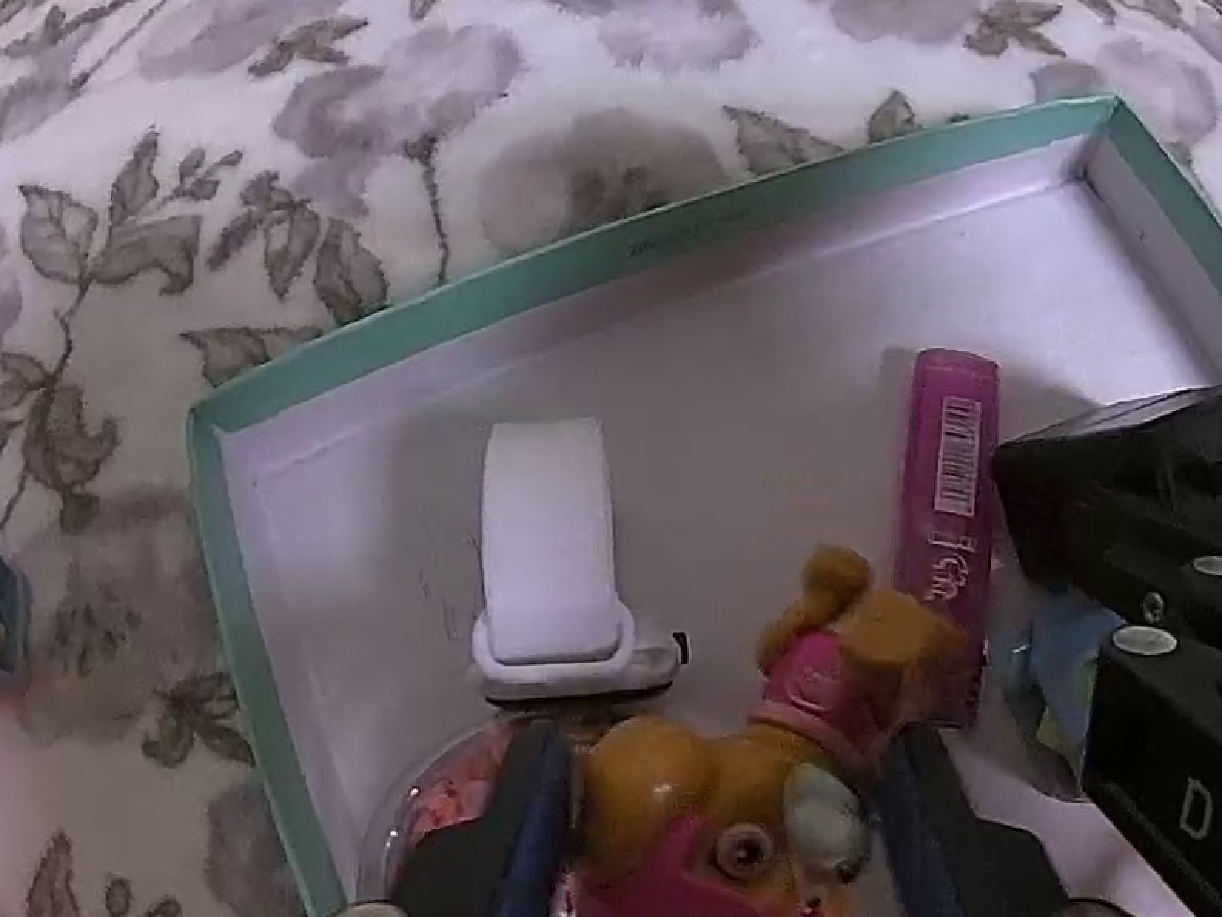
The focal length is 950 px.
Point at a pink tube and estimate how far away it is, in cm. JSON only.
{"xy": [948, 512], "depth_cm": 18.7}
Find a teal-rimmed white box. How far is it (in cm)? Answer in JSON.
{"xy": [567, 268], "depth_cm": 19.2}
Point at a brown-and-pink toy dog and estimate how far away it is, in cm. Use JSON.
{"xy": [726, 823], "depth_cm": 10.4}
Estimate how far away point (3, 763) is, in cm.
17.2
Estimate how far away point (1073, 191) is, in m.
0.232
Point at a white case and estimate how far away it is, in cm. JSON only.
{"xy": [544, 557], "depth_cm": 13.7}
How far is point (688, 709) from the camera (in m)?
0.184
